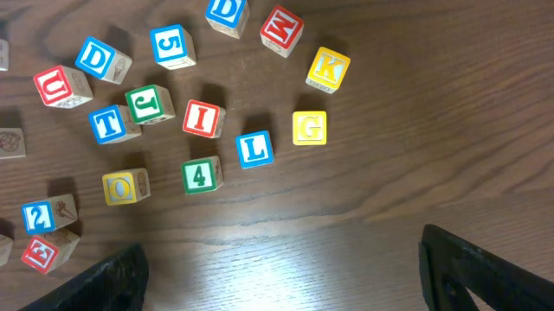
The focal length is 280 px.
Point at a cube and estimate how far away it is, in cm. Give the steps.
Location: (330, 66)
Endpoints: (313, 64), (343, 77)
Size in the image = √((343 - 313)² + (77 - 64)²) = 33 px
Real size ≈ 3.0 cm
Depth = focal length × real size / size in the image = 280 × 3.0 / 33 = 25.5 cm
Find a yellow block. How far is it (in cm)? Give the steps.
Location: (308, 120)
Endpoints: (293, 128), (326, 128)
Size in the image = 326 - 293 = 33 px
Real size ≈ 3.0 cm
Depth = focal length × real size / size in the image = 280 × 3.0 / 33 = 25.5 cm
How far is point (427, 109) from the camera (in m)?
0.283
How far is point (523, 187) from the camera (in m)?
0.286
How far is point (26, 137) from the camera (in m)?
0.296
